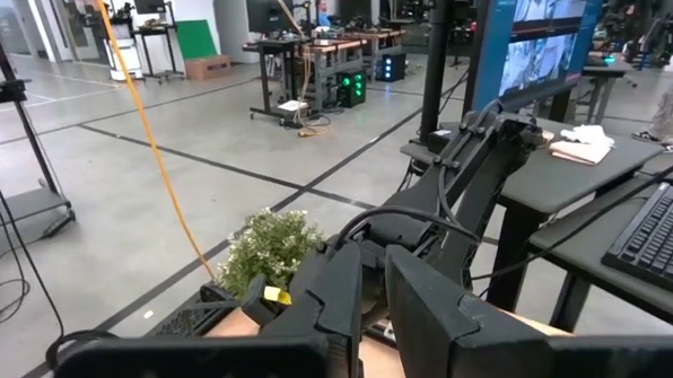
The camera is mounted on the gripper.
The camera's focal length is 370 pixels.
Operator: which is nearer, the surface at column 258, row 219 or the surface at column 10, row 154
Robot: The surface at column 258, row 219
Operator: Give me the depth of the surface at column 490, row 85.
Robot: 2.8 feet
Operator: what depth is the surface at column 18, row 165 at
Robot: 10.9 feet
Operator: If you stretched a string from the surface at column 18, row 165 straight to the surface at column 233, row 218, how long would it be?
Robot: 7.7 feet
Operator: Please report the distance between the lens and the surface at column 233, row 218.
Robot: 8.5 feet
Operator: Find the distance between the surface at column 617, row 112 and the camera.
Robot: 13.2 feet
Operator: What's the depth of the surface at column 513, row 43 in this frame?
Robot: 2.8 feet
